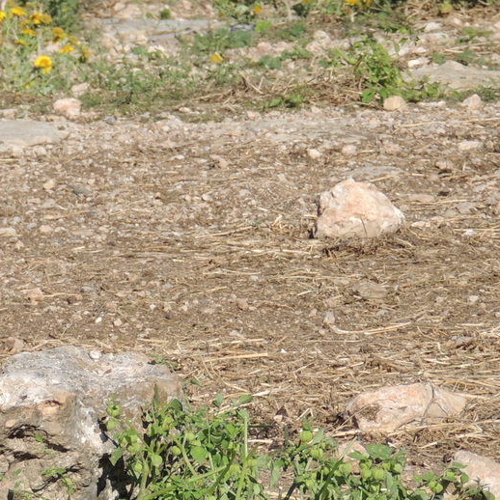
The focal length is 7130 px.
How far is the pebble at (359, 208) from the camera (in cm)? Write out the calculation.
Edges: (317, 217), (404, 217)
Real size ≈ 14.2 cm
Size in the image = 404 − 317 = 87 px
Distance = focal length × real size ÷ size in the image = 7130 × 14.2 ÷ 87 = 1163.7 cm
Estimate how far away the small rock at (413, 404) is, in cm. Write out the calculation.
Edges: (347, 414), (464, 397)
Real size ≈ 15.8 cm
Size in the image = √((464 − 347)² + (414 − 397)²) = 118 px
Distance = focal length × real size ÷ size in the image = 7130 × 15.8 ÷ 118 = 954.7 cm
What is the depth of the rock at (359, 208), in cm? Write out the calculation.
Edges: (316, 218), (404, 218)
Real size ≈ 14.4 cm
Size in the image = 404 − 316 = 88 px
Distance = focal length × real size ÷ size in the image = 7130 × 14.4 ÷ 88 = 1166.7 cm
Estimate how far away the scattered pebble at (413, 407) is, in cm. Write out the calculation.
Edges: (346, 412), (465, 399)
Real size ≈ 16.0 cm
Size in the image = √((465 − 346)² + (412 − 399)²) = 120 px
Distance = focal length × real size ÷ size in the image = 7130 × 16.0 ÷ 120 = 950.7 cm
